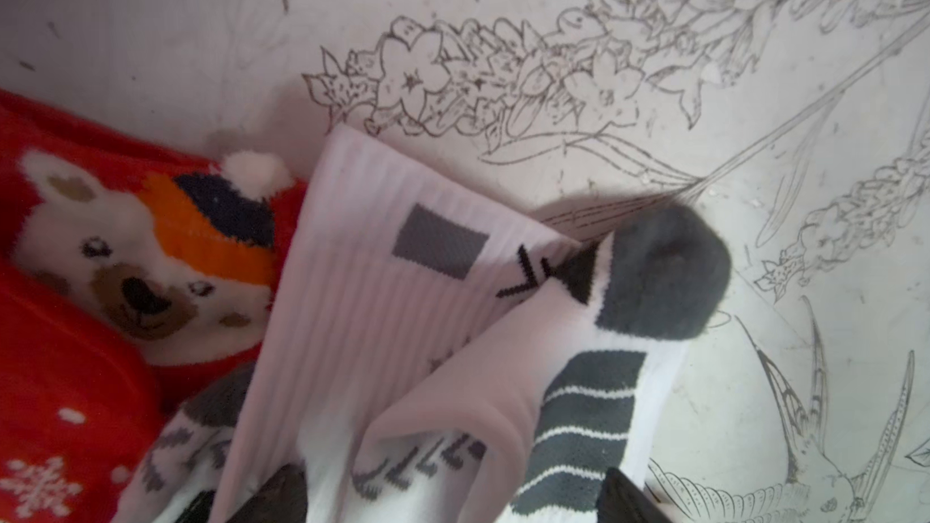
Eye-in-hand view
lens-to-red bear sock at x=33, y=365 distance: 86 mm
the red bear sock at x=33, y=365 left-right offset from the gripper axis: left by 95 mm
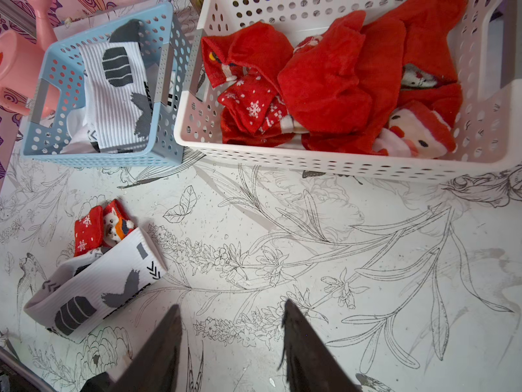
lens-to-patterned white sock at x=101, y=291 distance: 335 mm
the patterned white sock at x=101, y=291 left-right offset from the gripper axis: left by 200 mm
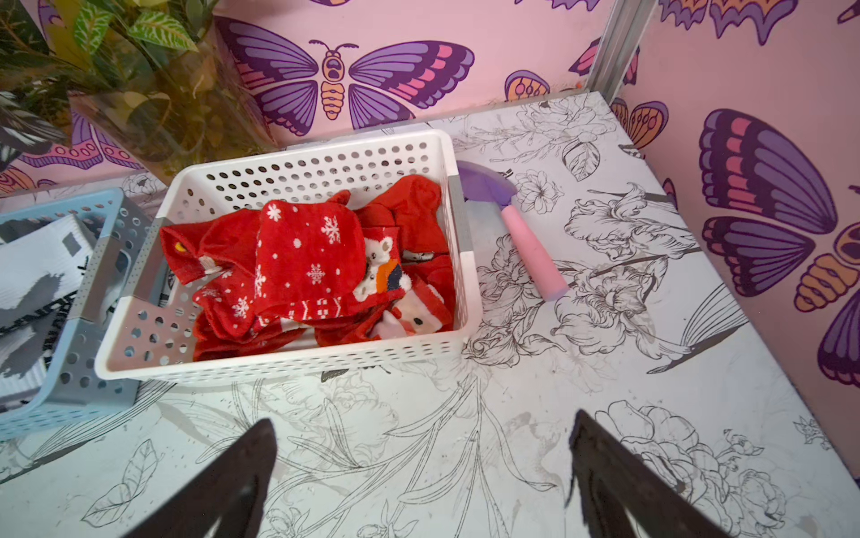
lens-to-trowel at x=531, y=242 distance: 302 mm
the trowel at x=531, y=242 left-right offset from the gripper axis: right by 107 mm
